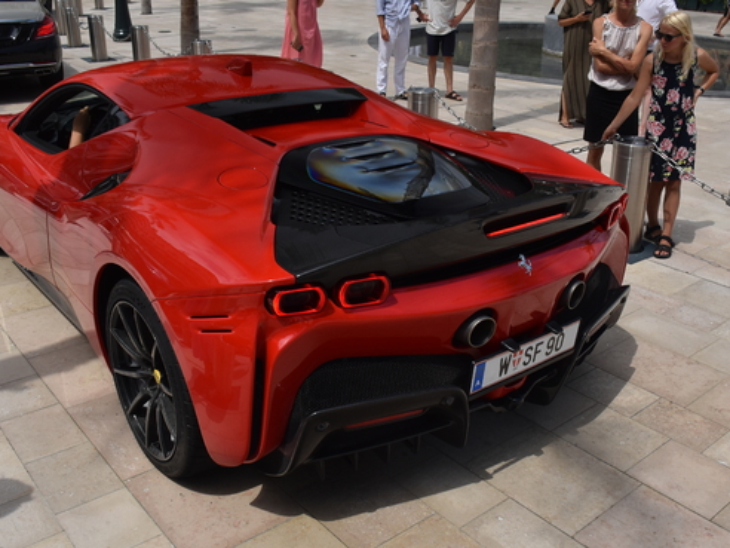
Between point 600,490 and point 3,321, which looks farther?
point 3,321

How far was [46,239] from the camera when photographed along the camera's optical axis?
4.13m

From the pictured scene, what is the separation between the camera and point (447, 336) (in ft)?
9.73

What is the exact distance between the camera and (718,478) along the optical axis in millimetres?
3505

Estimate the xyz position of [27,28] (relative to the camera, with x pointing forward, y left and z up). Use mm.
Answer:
(10556, 4252, 3086)

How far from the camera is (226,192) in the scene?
3124mm

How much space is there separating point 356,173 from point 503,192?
66 centimetres

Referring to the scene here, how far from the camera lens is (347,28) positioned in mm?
19607

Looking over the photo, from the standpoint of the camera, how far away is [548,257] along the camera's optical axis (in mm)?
3315

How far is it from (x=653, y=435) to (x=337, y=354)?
1.82m

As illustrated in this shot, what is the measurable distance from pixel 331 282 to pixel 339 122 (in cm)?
141

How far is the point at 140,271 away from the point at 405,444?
4.13 ft

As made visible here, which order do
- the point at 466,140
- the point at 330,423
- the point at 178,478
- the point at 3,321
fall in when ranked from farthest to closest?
the point at 3,321
the point at 466,140
the point at 178,478
the point at 330,423

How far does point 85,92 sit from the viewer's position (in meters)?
4.45

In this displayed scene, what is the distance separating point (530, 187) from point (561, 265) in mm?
399

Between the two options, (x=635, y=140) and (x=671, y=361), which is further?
(x=635, y=140)

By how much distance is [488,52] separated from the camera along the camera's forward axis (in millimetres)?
8933

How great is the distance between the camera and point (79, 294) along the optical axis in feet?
12.5

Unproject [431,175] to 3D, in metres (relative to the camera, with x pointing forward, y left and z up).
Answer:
(3.41, -0.27, 0.40)

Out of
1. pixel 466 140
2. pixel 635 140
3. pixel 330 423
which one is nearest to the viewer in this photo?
pixel 330 423

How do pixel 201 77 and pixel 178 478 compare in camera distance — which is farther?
pixel 201 77

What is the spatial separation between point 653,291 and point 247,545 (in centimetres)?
345

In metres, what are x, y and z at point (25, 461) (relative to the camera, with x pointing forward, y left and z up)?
(3.58, 1.45, -0.80)
